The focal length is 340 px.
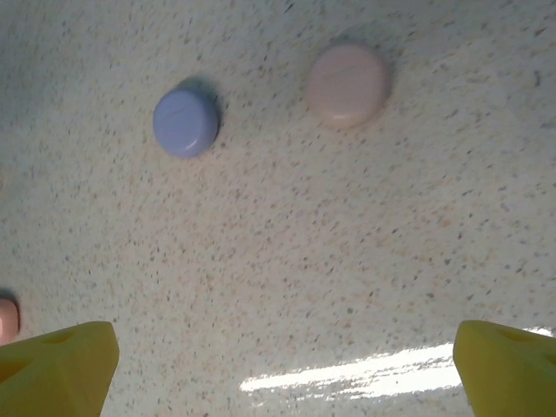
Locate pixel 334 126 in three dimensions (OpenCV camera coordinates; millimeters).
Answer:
(33, -52, 206)

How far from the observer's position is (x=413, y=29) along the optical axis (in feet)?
0.652

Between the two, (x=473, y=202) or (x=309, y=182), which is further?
(x=309, y=182)

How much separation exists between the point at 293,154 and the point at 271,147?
0.054 ft

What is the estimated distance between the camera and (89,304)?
0.303 m

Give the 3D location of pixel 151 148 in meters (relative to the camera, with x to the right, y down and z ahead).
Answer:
(-0.101, -0.051, 0.269)

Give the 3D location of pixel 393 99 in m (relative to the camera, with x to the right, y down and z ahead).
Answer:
(0.069, -0.068, 0.205)

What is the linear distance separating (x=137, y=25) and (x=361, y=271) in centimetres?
25.3

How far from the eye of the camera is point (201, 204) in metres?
0.256

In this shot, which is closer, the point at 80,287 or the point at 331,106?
the point at 331,106

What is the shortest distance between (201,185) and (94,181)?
10.8 cm

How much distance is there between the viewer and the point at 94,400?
84mm

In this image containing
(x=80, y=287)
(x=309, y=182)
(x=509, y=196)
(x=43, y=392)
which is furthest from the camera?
(x=80, y=287)

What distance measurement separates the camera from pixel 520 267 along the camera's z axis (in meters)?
0.187

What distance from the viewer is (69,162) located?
30.1 centimetres

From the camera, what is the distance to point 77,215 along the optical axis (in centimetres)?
30.1

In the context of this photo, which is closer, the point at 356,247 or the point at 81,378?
the point at 81,378

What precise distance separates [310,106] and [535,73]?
4.77 inches

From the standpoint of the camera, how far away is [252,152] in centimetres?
23.9

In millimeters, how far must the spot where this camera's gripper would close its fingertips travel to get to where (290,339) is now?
154

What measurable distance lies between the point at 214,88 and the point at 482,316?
229 millimetres

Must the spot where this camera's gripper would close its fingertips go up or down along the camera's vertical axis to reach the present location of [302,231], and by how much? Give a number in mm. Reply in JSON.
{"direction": "up", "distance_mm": 21}

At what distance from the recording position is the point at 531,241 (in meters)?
0.185

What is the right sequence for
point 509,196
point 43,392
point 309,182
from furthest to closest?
point 309,182 → point 509,196 → point 43,392

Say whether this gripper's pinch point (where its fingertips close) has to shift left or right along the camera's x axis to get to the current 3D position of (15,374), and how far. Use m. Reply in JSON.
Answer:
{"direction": "left", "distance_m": 0.051}

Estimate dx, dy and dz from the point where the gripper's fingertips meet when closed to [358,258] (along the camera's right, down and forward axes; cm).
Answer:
(4.9, -0.5, 12.5)

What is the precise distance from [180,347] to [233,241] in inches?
3.98
